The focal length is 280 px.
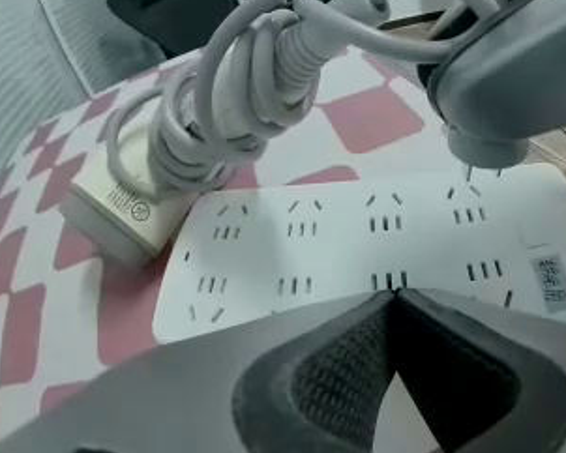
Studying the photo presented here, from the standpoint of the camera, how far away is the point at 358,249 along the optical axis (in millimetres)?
127

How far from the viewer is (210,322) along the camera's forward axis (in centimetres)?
13.6

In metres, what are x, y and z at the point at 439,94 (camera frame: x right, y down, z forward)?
(0.042, -0.036, 0.064)

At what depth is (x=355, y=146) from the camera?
0.673 feet

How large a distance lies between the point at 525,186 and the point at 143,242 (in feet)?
0.727

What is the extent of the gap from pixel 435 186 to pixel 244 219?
0.103 m

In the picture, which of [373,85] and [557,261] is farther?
[373,85]

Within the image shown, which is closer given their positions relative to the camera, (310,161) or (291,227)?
(291,227)

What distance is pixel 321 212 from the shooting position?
0.145m

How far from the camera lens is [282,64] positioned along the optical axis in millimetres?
94

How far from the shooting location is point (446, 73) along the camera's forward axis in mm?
58

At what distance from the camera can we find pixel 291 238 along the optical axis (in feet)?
0.470

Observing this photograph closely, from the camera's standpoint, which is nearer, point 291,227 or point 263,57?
point 263,57

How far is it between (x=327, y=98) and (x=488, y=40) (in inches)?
8.78

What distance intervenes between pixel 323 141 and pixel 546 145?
154.9cm

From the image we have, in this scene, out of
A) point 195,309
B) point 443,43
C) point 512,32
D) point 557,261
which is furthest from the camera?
point 195,309

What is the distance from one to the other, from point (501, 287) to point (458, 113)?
0.079 m

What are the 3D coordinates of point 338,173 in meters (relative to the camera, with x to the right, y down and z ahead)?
(0.038, -0.037, 0.196)

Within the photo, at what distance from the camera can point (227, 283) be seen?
0.472ft

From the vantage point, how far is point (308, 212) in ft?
0.484

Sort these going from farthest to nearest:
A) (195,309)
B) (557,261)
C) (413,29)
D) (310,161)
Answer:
(413,29) > (310,161) > (195,309) > (557,261)

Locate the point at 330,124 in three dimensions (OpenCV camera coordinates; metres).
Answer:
(0.038, -0.087, 0.228)

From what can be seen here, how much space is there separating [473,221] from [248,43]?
126 mm
